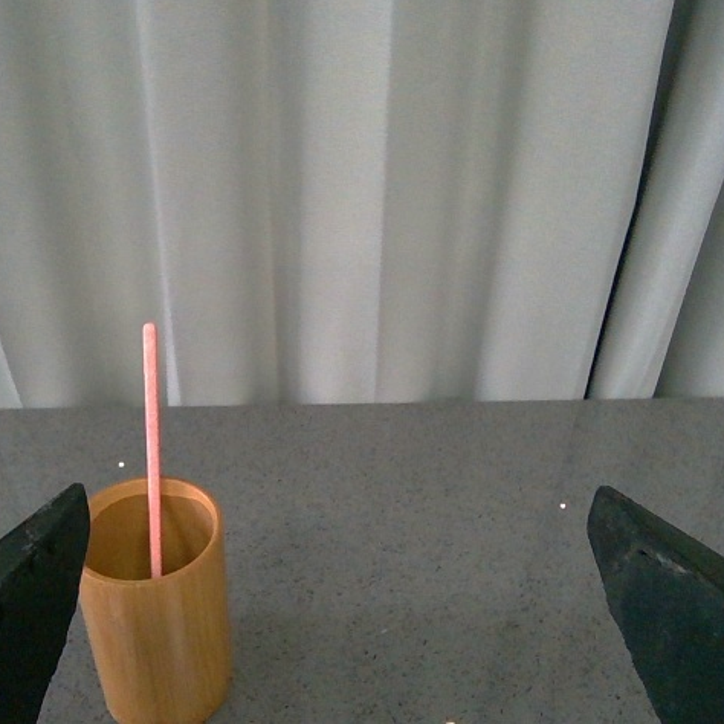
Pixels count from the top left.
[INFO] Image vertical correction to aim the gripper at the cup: Down
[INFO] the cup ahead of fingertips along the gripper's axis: 117 mm
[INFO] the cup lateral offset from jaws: Left by 66 mm
